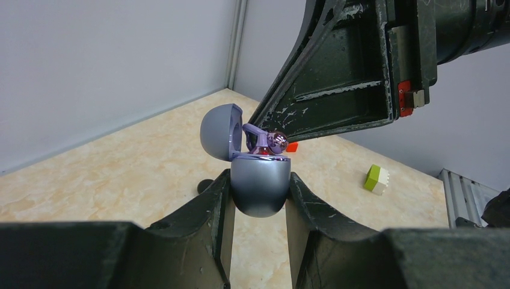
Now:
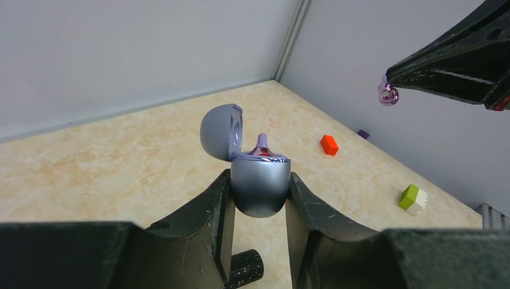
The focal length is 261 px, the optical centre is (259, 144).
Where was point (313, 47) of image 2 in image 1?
[258, 50]
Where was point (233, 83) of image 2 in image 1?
[185, 99]
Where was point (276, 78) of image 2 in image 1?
[229, 86]
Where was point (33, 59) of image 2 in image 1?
out of view
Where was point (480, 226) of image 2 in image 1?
[442, 193]
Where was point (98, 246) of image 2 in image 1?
on the gripper
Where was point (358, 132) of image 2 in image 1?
hidden
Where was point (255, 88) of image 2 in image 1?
[209, 100]
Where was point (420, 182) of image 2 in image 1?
[382, 161]
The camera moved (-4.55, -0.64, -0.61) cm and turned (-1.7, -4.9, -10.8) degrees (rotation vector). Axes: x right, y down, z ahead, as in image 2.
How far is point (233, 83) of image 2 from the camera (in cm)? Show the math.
In image 1: (185, 99)
Lens distortion: small
Without the rotation = (185, 99) rotated by (1.7, 4.9, 10.8) degrees = (218, 81)
Shift in x = 218 - 233 = -15 px
Pixels from centre = 218 - 259 = -41 px
Depth = (focal length · move right - pixels from centre · move ahead) / shift = (261 · (-4.55) - (-41) · (-0.61)) / (-15) = (-1187.55 - 25.01) / (-15) = -1212.56 / (-15) = 80.8 cm
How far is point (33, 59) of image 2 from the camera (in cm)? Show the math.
In image 1: out of view, so can't triangulate
Estimated depth ≈ 39.4 cm
